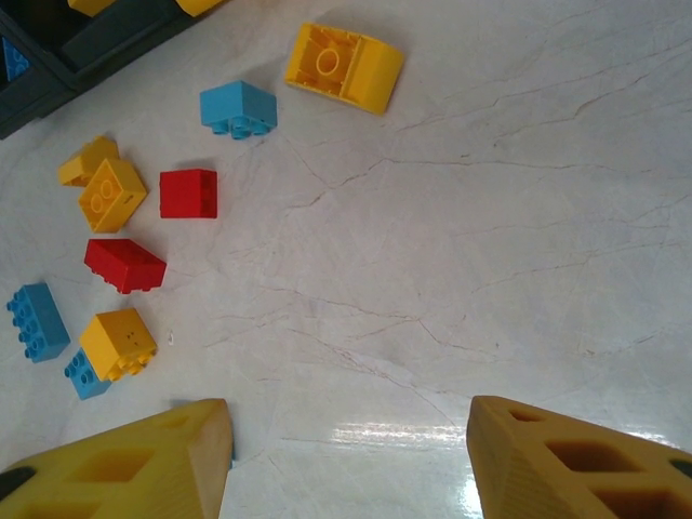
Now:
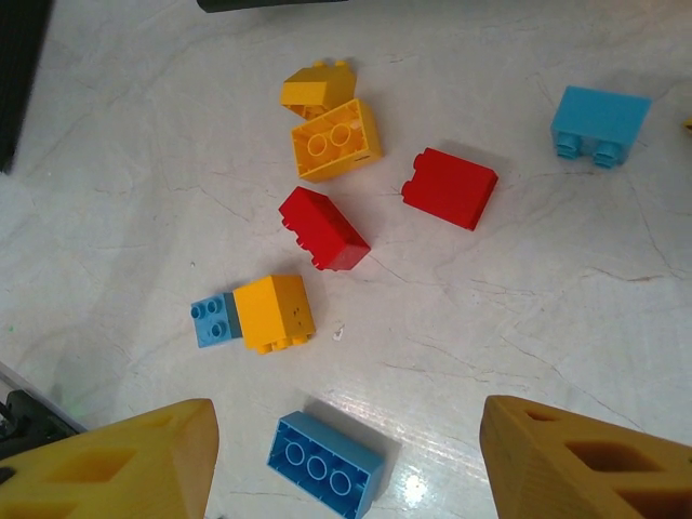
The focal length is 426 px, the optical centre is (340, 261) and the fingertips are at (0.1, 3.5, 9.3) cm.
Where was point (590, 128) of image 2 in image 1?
[219, 113]
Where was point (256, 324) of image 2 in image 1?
[100, 357]
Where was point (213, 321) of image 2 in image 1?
[81, 373]
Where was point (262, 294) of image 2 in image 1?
[95, 332]
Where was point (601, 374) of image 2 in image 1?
[322, 280]
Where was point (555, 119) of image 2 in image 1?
[201, 117]
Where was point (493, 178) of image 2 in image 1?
[207, 174]
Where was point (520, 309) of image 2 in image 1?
[262, 259]
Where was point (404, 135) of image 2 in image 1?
[156, 170]
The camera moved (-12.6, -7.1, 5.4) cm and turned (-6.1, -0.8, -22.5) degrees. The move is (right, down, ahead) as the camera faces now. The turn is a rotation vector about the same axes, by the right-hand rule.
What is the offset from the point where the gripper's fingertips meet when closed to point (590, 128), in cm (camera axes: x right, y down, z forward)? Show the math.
In image 1: (219, 113)
Lens distortion: small
Corrected for the turn = (219, 113) rotated by (6.1, 0.8, 22.5) degrees = (297, 25)
Parallax in x = 297 − 590 = -293 px
Pixels from centre = 297 − 340 = -43 px
Depth = (focal length × move right − pixels from centre × move ahead) / parallax = (426 × (-12.6) − (-43) × 5.4) / (-293) = (-5367.6 − (-232.2)) / (-293) = -5135.4 / (-293) = 17.5 cm
Right of the camera = (x − centre x) × depth / focal length = (590 − 340) × 17.5 / 426 = 10.3 cm
Down from the camera = (y − centre y) × depth / focal length = (128 − 261) × 17.5 / 426 = -5.5 cm
Offset = (right, down, depth) − fingertips = (10.3, -5.5, 17.5) − (0.1, 3.5, 9.3) = (10.2, -9.0, 8.2) cm
Between the fingers? no
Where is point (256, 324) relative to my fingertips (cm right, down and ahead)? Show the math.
In image 1: (100, 357)
Lens distortion: small
Corrected for the turn = (100, 357) rotated by (6.1, 0.8, 22.5) degrees = (100, 215)
Parallax in x = 100 − 256 = -156 px
Pixels from centre = 100 − 340 = -240 px
Depth = (focal length × move right − pixels from centre × move ahead) / parallax = (426 × (-12.6) − (-240) × 5.4) / (-156) = (-5367.6 − (-1296)) / (-156) = -4071.6 / (-156) = 26.1 cm
Right of the camera = (x − centre x) × depth / focal length = (256 − 340) × 26.1 / 426 = -5.1 cm
Down from the camera = (y − centre y) × depth / focal length = (324 − 261) × 26.1 / 426 = 3.9 cm
Offset = (right, down, depth) − fingertips = (-5.1, 3.9, 26.1) − (0.1, 3.5, 9.3) = (-5.2, 0.4, 16.8) cm
Between the fingers? no
